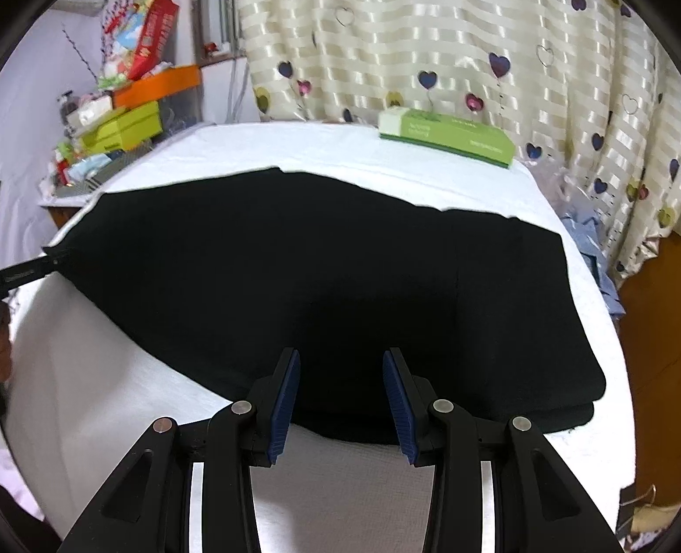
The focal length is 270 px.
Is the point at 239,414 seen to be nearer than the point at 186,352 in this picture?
Yes

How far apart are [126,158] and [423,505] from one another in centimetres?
78.2

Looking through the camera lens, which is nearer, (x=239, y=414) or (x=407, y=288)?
(x=239, y=414)

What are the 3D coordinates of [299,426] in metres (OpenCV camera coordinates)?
(-0.021, 0.074, 0.119)

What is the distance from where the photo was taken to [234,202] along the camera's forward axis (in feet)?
0.828

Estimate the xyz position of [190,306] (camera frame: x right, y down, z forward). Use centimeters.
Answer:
(-10.2, 2.0, 16.3)

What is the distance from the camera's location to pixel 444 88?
46.5cm

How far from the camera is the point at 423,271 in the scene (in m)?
0.169

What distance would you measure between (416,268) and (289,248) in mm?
91

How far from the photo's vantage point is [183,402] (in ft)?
0.403

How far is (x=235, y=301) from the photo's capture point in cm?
16.4

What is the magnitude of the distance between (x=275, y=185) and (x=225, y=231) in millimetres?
77

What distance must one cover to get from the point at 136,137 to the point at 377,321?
2.470 ft

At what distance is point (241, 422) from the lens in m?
0.066

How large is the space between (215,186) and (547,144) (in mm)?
713

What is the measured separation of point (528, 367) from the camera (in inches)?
4.65

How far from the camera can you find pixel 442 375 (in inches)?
4.84

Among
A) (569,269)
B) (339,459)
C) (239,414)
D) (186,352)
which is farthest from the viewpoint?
(569,269)

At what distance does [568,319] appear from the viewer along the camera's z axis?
5.31 inches

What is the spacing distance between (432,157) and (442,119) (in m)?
0.123

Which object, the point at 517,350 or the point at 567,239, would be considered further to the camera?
the point at 567,239

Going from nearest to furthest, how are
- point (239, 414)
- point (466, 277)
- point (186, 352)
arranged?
point (239, 414)
point (186, 352)
point (466, 277)

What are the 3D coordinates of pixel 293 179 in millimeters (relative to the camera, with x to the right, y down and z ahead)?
(-48, -100, 263)
